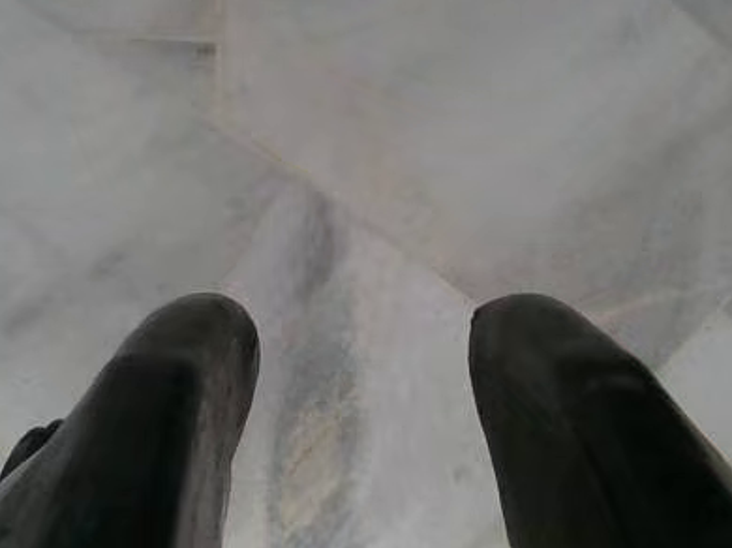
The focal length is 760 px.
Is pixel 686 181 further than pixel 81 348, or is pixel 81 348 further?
pixel 686 181

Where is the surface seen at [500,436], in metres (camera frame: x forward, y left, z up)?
(0.092, -0.016, -0.020)

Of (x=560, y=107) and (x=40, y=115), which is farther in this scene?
(x=560, y=107)

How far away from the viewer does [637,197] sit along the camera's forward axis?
0.708m

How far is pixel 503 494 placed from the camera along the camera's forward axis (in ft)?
0.304

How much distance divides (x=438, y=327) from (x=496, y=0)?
0.292 m

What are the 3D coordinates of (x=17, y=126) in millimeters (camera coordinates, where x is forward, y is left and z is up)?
(591, 282, 119)

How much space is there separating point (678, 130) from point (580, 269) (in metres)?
0.160

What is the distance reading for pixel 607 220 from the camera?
70.1 cm

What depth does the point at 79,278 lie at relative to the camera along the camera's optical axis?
1.987 ft

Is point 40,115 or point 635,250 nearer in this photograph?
point 40,115

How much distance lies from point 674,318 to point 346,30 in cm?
39.7

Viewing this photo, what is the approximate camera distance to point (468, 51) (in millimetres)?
670

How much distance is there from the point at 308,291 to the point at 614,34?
0.363 meters

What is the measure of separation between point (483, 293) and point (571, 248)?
0.092m

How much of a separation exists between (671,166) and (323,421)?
1.293 ft

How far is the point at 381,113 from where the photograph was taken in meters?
0.654

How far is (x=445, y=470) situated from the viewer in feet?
2.211

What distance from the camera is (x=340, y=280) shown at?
2.135ft

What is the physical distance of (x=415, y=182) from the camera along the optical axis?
0.662m

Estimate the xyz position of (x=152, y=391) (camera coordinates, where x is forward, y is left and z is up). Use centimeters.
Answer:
(7.1, 2.1, -1.1)
